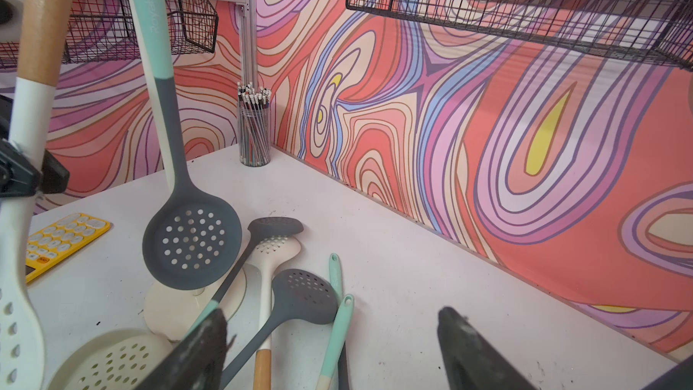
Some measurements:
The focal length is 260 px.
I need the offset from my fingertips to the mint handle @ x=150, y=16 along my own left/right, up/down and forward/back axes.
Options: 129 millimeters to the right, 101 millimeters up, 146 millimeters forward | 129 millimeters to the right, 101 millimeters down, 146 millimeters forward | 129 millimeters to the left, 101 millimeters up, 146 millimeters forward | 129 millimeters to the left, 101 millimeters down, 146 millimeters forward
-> 129 millimeters to the left, 101 millimeters up, 146 millimeters forward
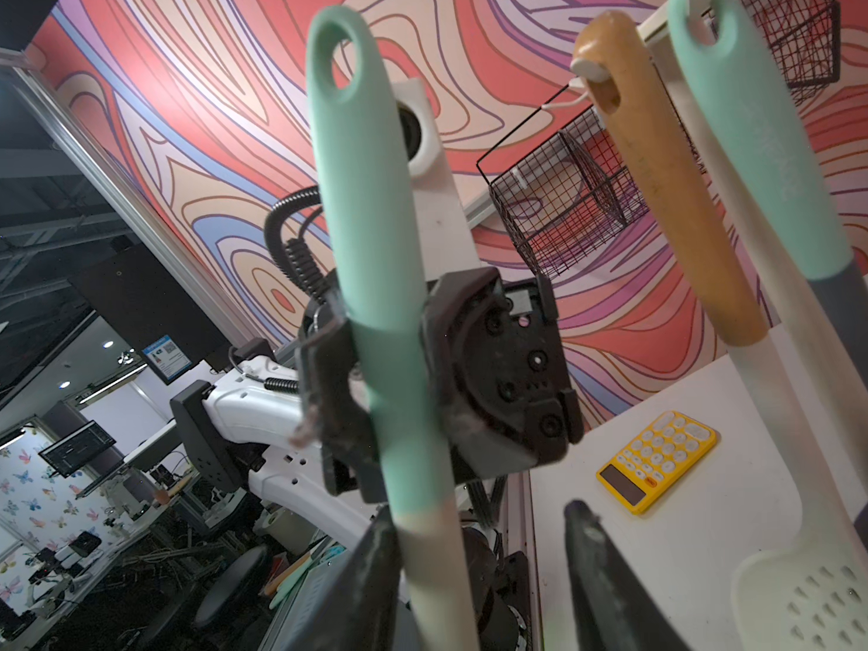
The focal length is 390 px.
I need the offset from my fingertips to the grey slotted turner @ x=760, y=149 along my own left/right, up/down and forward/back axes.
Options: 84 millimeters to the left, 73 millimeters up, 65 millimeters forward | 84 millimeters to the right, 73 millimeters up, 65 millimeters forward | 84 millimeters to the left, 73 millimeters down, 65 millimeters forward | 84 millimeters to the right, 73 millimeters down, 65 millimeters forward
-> 84 millimeters to the right, 73 millimeters up, 65 millimeters forward
